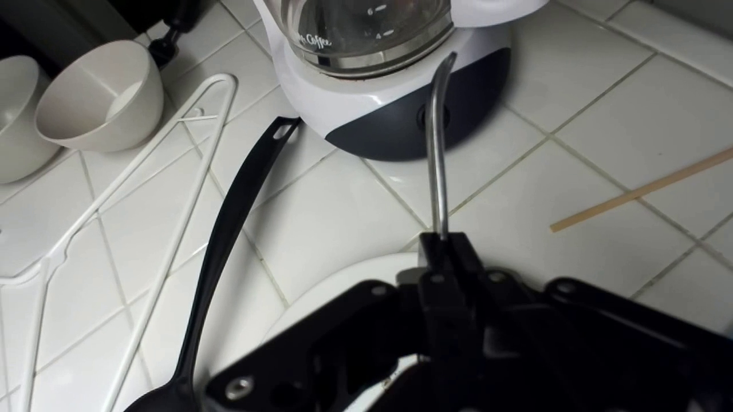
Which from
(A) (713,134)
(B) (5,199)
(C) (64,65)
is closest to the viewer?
(A) (713,134)

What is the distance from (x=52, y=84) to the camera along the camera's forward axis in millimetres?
415

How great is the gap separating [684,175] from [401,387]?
26.1 cm

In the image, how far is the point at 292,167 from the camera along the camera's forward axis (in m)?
0.358

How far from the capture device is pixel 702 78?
0.287 meters

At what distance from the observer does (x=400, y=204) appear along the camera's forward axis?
31.0 cm

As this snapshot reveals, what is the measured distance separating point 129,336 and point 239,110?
22.1 cm

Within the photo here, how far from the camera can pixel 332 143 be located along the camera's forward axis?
0.339 metres

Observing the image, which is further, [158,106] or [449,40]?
[158,106]

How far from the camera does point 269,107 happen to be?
400 mm

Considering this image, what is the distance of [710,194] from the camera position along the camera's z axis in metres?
0.251

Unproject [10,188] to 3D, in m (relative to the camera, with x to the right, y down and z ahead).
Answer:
(-0.394, -0.022, 0.461)

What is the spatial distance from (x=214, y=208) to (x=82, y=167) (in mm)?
191

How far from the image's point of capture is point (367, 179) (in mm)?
330

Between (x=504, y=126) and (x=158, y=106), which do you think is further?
(x=158, y=106)

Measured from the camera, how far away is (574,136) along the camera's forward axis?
29.5 cm

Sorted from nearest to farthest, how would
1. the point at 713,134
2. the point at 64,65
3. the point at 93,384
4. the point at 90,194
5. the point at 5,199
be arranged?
the point at 713,134, the point at 93,384, the point at 90,194, the point at 5,199, the point at 64,65

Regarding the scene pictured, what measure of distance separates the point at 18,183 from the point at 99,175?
0.115m

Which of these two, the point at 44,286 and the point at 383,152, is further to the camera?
the point at 44,286

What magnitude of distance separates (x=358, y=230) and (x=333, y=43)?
13.0 centimetres

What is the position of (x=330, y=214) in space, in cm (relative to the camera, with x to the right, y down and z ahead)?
(-3.1, 0.4, 32.4)

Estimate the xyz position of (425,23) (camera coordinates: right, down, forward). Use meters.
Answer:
(0.038, -0.126, 0.285)

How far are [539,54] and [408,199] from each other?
0.530ft
